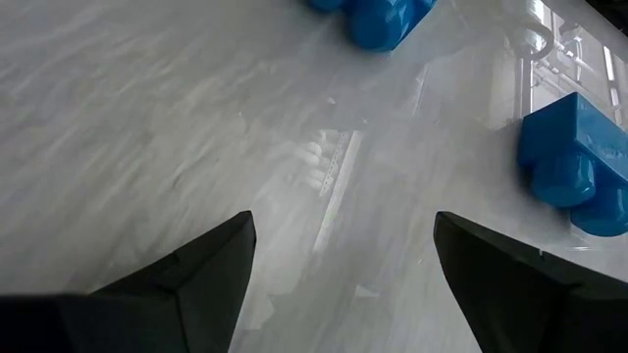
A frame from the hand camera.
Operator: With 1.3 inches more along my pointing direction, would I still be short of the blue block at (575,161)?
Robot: yes
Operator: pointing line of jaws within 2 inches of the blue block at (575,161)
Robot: no
